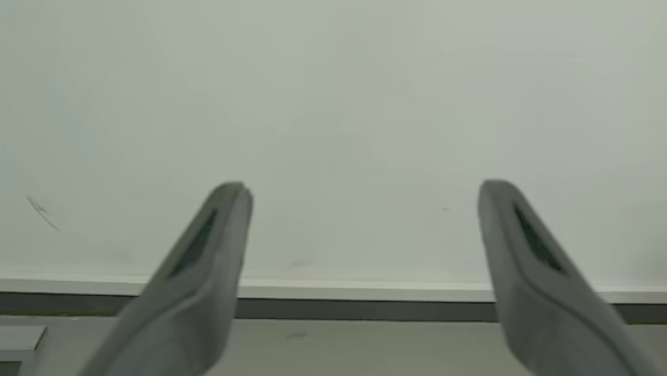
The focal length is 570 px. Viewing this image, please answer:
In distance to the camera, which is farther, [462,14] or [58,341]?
[58,341]

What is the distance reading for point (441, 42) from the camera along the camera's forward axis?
655mm

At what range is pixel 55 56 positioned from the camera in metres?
0.648

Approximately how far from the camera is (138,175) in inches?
28.53

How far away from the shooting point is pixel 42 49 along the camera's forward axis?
0.643 metres

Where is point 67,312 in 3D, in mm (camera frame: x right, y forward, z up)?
(-371, 812, -175)

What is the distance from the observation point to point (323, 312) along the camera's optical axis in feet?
2.739

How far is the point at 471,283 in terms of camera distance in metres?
0.827

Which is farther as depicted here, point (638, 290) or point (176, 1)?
point (638, 290)

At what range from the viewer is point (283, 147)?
0.714 m

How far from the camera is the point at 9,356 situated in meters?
0.672

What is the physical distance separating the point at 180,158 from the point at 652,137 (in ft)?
2.002

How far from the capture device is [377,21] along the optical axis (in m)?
0.640

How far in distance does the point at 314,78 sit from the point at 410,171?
0.575 feet

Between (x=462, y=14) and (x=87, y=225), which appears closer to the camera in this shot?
(x=462, y=14)

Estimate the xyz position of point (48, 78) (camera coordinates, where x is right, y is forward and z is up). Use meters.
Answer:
(-0.332, 0.661, 0.128)

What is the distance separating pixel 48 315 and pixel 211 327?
829 millimetres

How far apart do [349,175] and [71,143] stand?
0.347m

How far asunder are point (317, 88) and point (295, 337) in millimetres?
358

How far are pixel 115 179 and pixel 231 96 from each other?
18.9 cm

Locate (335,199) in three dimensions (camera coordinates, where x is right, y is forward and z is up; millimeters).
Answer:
(4, 752, -14)
